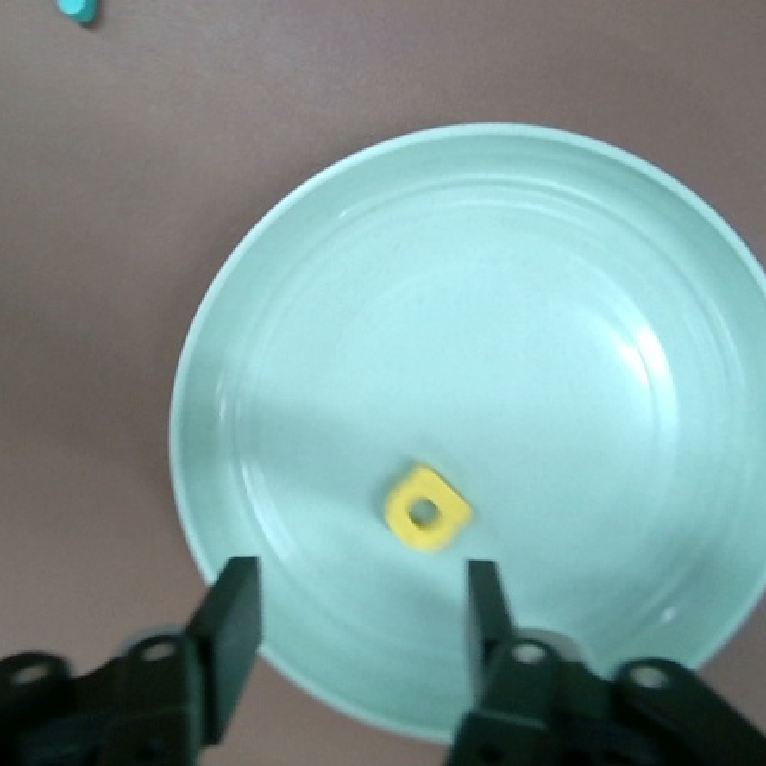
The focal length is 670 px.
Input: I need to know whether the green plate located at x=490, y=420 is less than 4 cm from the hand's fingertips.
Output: no
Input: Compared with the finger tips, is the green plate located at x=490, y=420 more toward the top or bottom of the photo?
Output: top
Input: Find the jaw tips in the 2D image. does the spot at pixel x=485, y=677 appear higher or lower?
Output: lower
